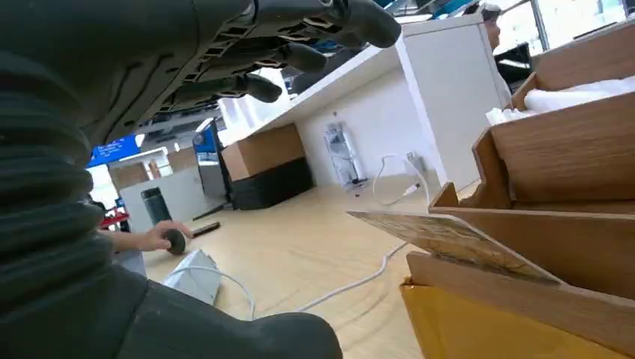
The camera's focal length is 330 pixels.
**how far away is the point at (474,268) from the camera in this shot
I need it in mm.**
121 millimetres from the camera.

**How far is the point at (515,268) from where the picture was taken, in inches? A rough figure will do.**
Depth: 4 inches.

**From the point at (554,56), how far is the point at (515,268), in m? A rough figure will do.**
Just about 0.17 metres.

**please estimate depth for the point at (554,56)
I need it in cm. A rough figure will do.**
Approximately 20 centimetres.

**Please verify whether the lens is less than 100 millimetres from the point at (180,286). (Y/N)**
N

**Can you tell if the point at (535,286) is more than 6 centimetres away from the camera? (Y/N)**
Y

